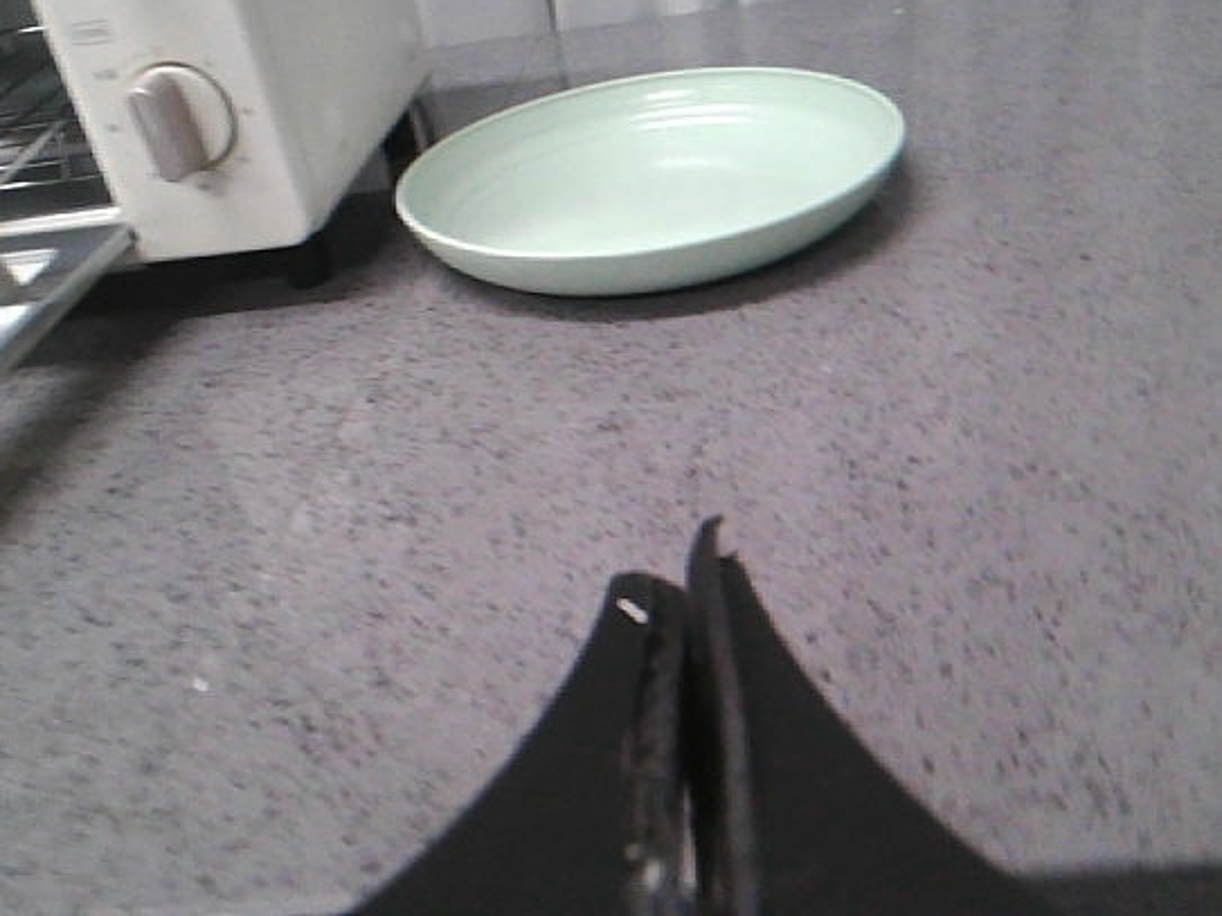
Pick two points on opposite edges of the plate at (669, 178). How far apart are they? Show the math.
Actual size ≈ 18.4 cm
Opposite edges: (405, 220), (904, 144)
Size in pixels = √((904 − 405)² + (220 − 144)²) = 505 px
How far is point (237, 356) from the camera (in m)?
0.387
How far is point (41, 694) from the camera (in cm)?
25.3
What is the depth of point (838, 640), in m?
0.232
